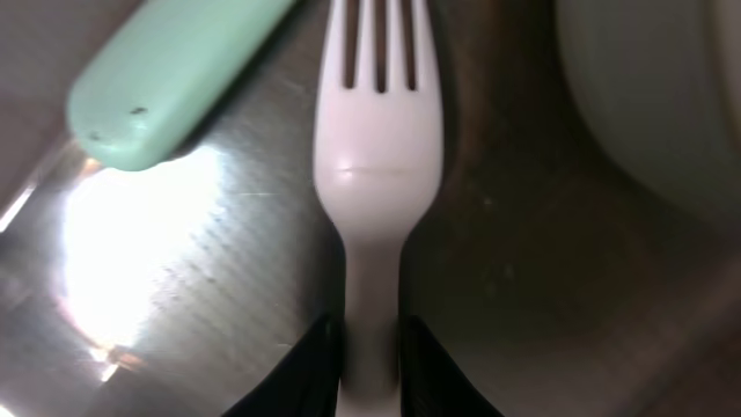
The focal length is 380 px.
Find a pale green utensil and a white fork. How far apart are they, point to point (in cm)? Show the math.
Pale green utensil: at (151, 86), depth: about 7.5 cm
White fork: at (379, 127), depth: about 8.3 cm
Gap across the image: about 4.7 cm
Depth gap = 8.3 - 7.5 = 0.8 cm
Distance = sqrt(gap across the image^2 + depth gap^2) = sqrt(4.7^2 + 0.8^2) = 4.8 cm
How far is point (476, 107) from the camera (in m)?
0.088
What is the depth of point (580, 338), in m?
0.104
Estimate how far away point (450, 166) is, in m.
0.090
